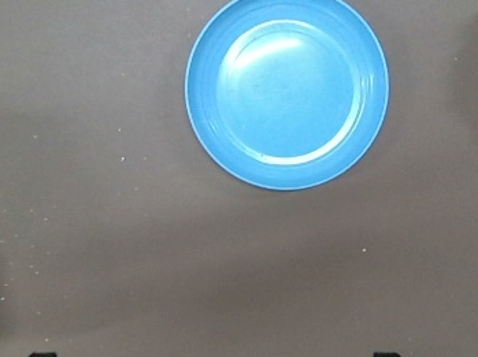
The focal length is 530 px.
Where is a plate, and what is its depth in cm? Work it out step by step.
Pixel: (288, 78)
Edges: (185, 87), (388, 87)
Size in the image = 388 - 185 = 203 px
Physical size ≈ 19.8 cm
Distance = focal length * physical size / size in the image = 530 * 19.8 / 203 = 51.7 cm
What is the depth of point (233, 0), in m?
0.500
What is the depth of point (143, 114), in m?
0.538
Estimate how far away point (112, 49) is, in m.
0.529
